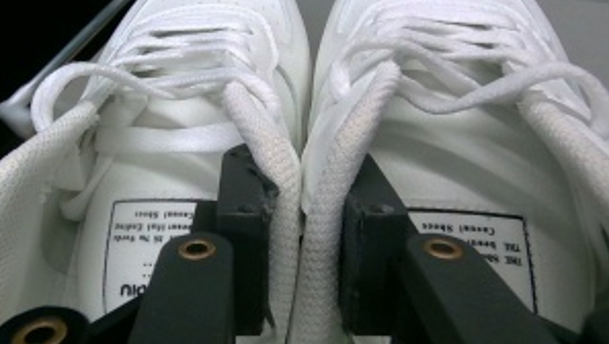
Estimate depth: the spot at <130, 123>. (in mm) 157
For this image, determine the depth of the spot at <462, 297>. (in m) 0.067
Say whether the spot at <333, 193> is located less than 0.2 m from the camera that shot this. Yes.
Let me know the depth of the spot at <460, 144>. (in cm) 14.4
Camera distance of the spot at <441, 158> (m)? 0.146
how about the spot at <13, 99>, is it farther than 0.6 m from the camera No.
